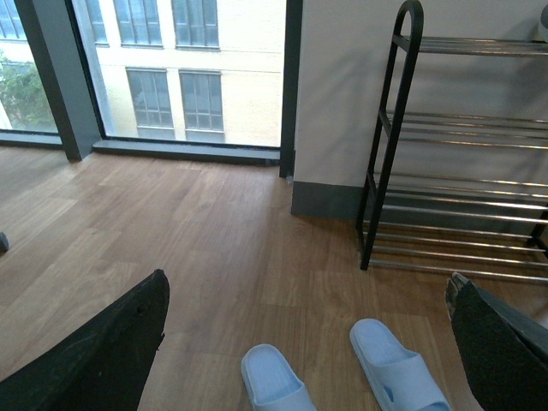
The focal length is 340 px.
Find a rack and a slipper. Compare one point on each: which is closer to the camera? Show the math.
Rack: at (509, 250), depth ≈ 92.6 cm
Slipper: at (402, 383), depth ≈ 52.6 cm
Comparison: 52.6 < 92.6
Answer: slipper
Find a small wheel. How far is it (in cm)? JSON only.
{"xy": [4, 246], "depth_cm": 91.0}
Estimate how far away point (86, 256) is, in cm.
89.3
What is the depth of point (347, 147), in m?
0.907
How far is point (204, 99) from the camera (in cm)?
148.9
